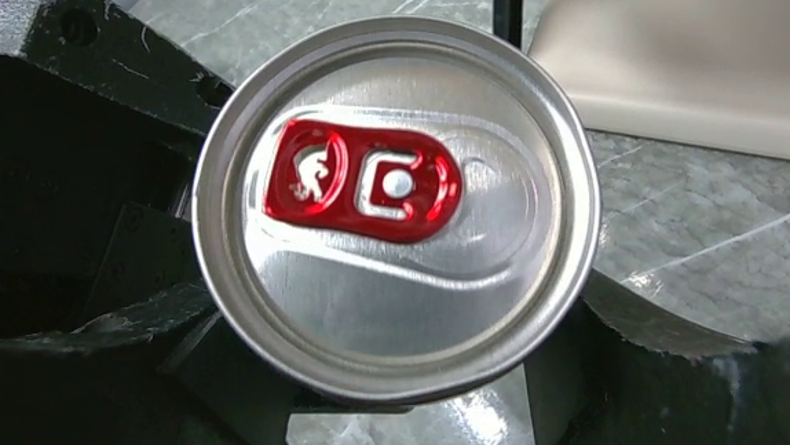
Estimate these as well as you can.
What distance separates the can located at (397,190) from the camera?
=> 7.6 cm
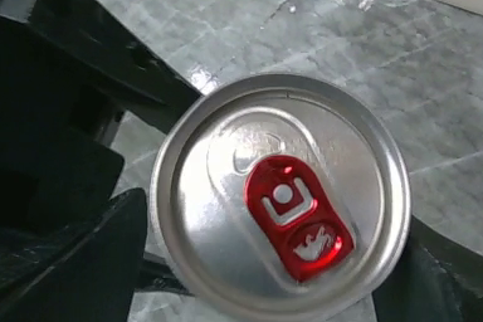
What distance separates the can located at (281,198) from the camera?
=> 11.3 cm
